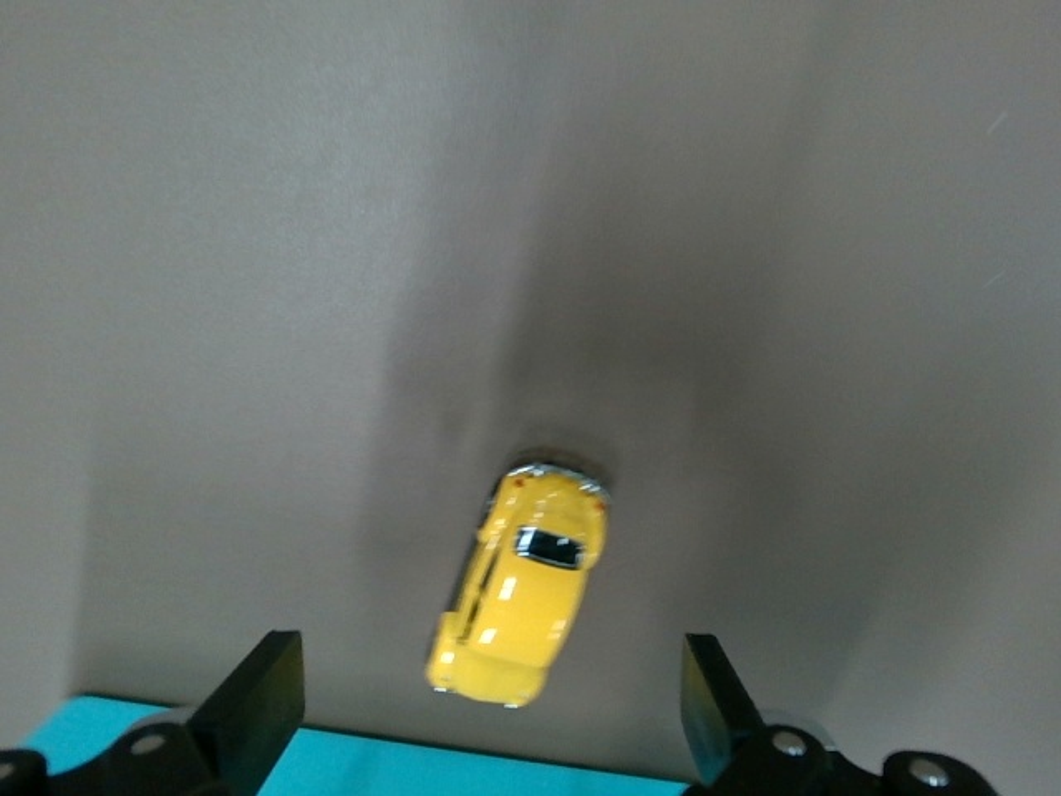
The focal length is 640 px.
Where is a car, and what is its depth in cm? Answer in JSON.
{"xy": [523, 587], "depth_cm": 22.9}
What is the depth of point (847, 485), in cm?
26.6
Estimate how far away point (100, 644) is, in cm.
25.9
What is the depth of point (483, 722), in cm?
28.6
